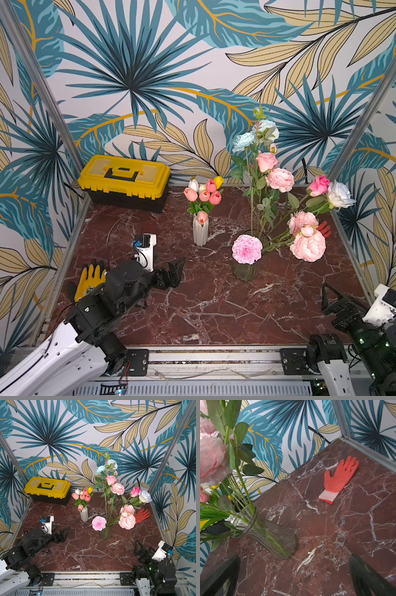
Gripper needs to go left or right to reach the red glove at pixel (340, 478)? Use a full sentence.
Answer:
To reach the red glove at pixel (340, 478), the hand has to go right.
How far is the red glove at pixel (340, 478) from me, looking through this camera, in inches? Round it. Use a full sentence.
Answer:
The distance between the lens and the red glove at pixel (340, 478) is 18 in.
